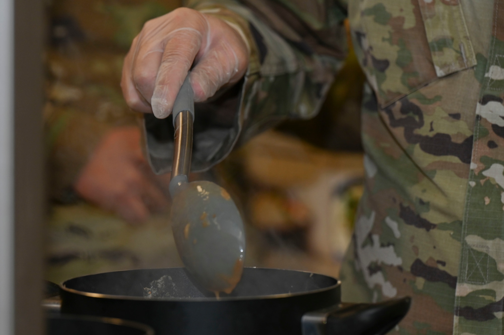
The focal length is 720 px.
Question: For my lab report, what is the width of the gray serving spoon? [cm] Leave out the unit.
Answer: 5.7

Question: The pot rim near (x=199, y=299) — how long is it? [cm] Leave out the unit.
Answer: 22.7

